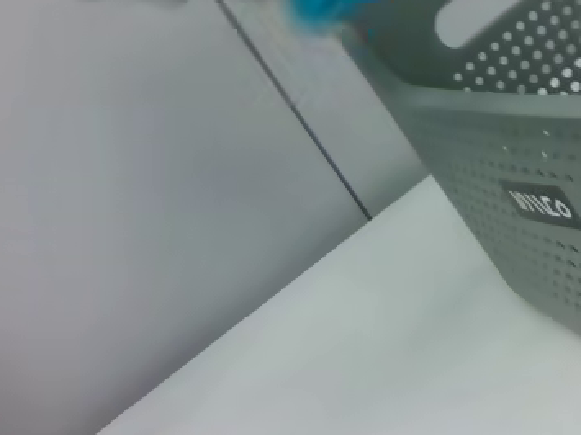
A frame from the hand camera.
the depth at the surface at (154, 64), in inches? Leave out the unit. 30.4
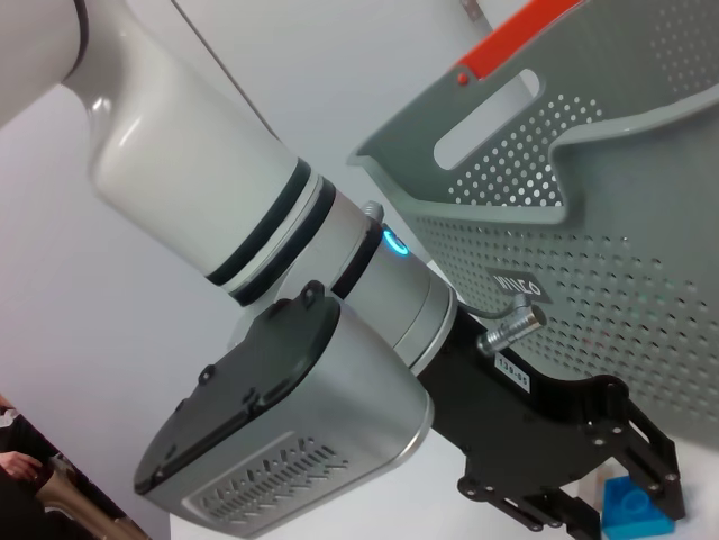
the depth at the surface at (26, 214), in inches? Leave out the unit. 27.0
